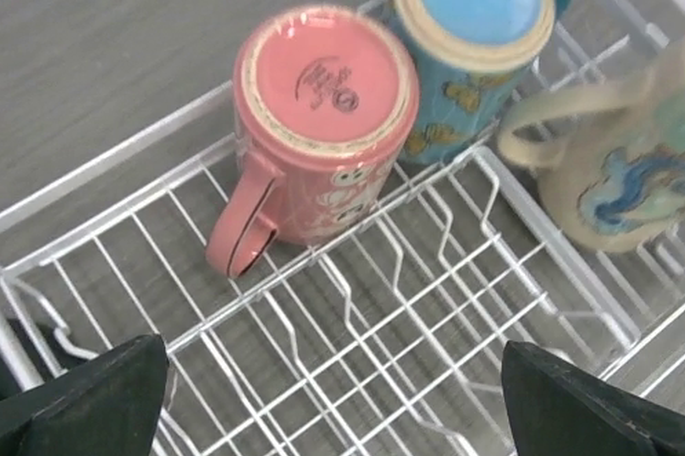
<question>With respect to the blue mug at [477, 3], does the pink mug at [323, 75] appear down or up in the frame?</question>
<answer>Down</answer>
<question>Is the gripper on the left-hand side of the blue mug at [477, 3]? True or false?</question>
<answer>True</answer>
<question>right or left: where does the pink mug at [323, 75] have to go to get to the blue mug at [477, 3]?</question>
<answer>Right</answer>
